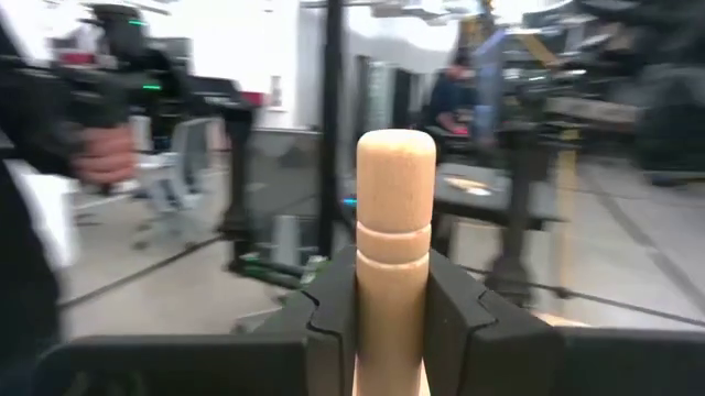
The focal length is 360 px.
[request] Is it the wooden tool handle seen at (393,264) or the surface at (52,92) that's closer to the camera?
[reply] wooden tool handle seen at (393,264)
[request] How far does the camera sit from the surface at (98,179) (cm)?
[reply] 47.3
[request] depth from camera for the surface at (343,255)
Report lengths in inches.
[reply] 3.7
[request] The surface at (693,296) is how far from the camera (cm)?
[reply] 265.1
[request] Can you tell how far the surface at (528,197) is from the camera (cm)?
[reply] 61.6
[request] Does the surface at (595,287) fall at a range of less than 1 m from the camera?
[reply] No
